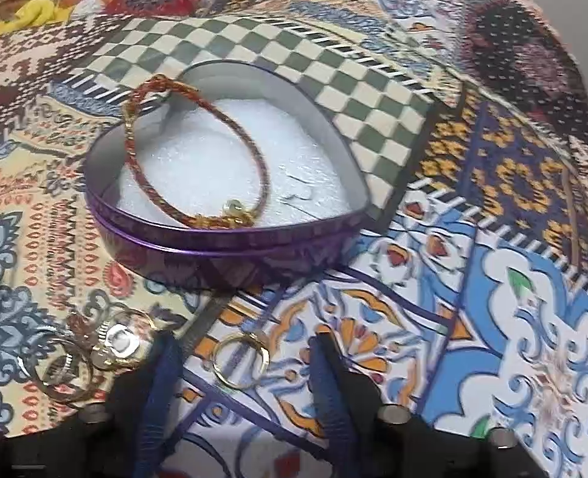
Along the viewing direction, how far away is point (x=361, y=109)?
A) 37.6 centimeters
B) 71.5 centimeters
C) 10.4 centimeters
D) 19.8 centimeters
D
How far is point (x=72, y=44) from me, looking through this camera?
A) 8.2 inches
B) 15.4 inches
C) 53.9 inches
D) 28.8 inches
A
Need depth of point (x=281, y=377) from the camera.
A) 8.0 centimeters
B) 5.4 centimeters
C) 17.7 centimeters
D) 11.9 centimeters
D
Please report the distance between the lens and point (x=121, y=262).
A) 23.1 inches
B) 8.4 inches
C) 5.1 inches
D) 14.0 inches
C
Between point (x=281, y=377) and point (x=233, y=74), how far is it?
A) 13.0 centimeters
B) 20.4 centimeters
A
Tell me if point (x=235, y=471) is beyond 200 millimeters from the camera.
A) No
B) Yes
A
